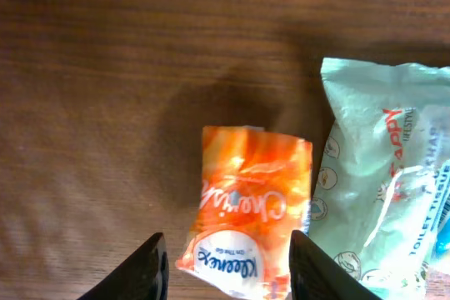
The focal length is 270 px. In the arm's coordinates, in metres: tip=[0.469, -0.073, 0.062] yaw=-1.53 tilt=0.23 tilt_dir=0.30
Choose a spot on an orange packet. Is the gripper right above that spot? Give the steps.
Orange packet: pixel (256, 191)
Where the gripper would land: (229, 229)
Error right in the picture ≈ 0.011 m
Error up in the picture ≈ 0.014 m
Picture right, in the arm's axes = (cos(yaw), sin(yaw)) = (cos(-1.53), sin(-1.53)) = (0.041, -0.999)
Picture up, in the arm's axes = (-sin(yaw), cos(yaw)) = (0.999, 0.041)
Move = error right × picture right + error up × picture up = 0.011 × (0.041, -0.999) + 0.014 × (0.999, 0.041) = (0.014, -0.010) m
New position = tip + move = (0.469, -0.073) + (0.014, -0.010) = (0.483, -0.083) m
Length of the move = √(0.014² + (-0.010)²) = 0.017 m
Lined up (within 0.02 m)? 0.017 < 0.02, so yes
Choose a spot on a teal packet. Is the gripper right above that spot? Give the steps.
Teal packet: pixel (407, 107)
Where the gripper would land: (229, 229)
Error right in the picture ≈ 0.071 m
Error up in the picture ≈ 0.048 m
Picture right, in the arm's axes = (cos(yaw), sin(yaw)) = (cos(-1.53), sin(-1.53)) = (0.041, -0.999)
Picture up, in the arm's axes = (-sin(yaw), cos(yaw)) = (0.999, 0.041)
Move = error right × picture right + error up × picture up = 0.071 × (0.041, -0.999) + 0.048 × (0.999, 0.041) = (0.051, -0.069) m
New position = tip + move = (0.469, -0.073) + (0.051, -0.069) = (0.520, -0.142) m
Length of the move = √(0.051² + (-0.069)²) = 0.086 m
Lined up (within 0.02 m)? 0.086 ≥ 0.02, so no
